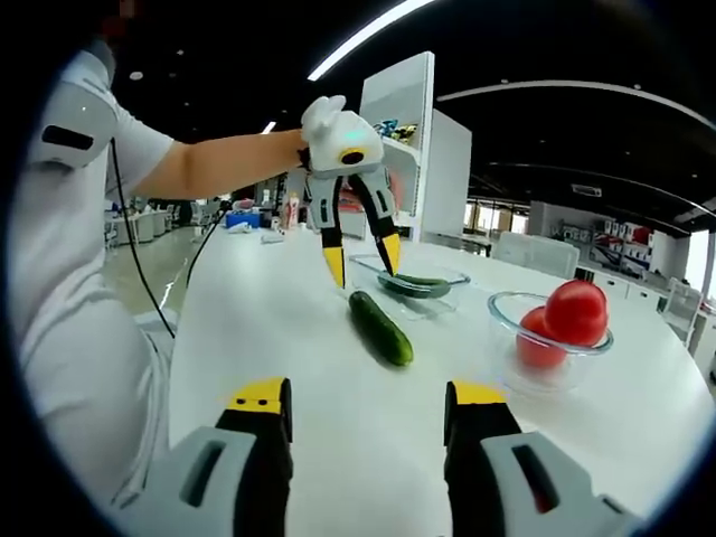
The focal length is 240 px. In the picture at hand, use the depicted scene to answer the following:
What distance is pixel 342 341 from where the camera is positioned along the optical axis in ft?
0.853

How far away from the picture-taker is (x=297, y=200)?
1.349 meters

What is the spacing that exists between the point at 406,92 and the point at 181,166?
1507 mm

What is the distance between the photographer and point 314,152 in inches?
8.48

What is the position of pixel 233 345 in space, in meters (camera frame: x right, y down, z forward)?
(-0.150, 0.083, 0.215)

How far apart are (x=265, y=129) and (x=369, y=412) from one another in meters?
5.372

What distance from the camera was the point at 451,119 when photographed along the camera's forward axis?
2.854 meters

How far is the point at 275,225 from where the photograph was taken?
126.0 centimetres

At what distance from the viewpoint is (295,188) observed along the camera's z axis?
20.981ft

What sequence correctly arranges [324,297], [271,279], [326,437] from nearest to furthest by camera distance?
[326,437] < [324,297] < [271,279]

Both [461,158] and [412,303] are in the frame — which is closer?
[412,303]

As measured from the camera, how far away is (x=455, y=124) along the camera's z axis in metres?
2.922

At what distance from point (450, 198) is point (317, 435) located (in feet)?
11.288

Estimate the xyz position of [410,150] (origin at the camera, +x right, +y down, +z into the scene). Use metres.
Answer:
(0.212, -0.648, 1.166)

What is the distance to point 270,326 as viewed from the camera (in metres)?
0.269

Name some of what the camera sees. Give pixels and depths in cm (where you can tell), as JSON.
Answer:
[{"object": "rectangular glass container", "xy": [369, 266]}, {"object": "round glass bowl", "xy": [509, 363]}, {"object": "loose dark green cucumber", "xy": [380, 327], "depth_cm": 25.3}, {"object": "white shirt", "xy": [68, 281]}]

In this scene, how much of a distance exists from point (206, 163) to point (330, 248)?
0.743 ft

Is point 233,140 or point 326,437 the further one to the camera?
point 233,140
